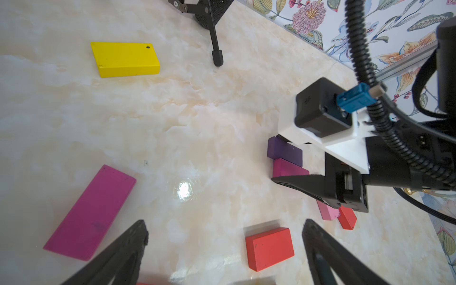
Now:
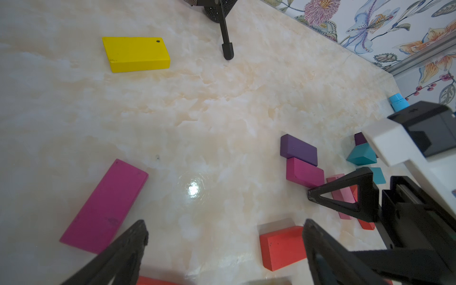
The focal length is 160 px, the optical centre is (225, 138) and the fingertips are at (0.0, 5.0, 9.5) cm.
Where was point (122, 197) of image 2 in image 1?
[110, 203]
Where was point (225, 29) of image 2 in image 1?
[214, 37]
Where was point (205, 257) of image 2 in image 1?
[192, 259]
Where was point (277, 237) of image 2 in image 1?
[262, 238]
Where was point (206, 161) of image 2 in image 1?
[194, 166]
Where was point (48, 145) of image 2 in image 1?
[32, 150]
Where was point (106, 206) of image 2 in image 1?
[93, 212]
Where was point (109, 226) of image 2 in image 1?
[95, 232]
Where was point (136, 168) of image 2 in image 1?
[124, 173]
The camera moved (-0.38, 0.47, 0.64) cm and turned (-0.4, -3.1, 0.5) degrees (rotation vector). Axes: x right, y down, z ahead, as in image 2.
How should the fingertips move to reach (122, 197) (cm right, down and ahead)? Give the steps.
In image 1: (110, 203)
Lens distortion: small
With the camera's turn undone = (110, 203) rotated by (0.4, 3.1, -0.5) degrees = (123, 200)
Disparity in y = 200 - 197 = 3 px, too small to triangulate
Estimated depth ~ 12.9 cm
Right of the camera ~ -8.3 cm
Down from the camera ~ 4.4 cm
Offset = (right, down, depth) - fingertips = (-8.3, 4.4, 12.9) - (0.0, 5.0, 9.5) = (-8.3, -0.6, 3.4) cm
Is that point where the fingertips would close? no
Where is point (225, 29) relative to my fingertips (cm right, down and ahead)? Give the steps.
In image 1: (214, 37)
Lens distortion: small
With the camera's turn undone = (214, 37) rotated by (0.4, 3.1, -0.5) degrees = (222, 36)
Disparity in y = 36 - 29 = 7 px, too small to triangulate
Estimated depth ~ 22.0 cm
Right of the camera ~ -0.1 cm
Down from the camera ~ -14.0 cm
Offset = (right, down, depth) - fingertips = (-0.1, -14.0, 22.0) - (0.0, 5.0, 9.5) = (-0.1, -19.0, 12.5) cm
Is that point where the fingertips would close? no
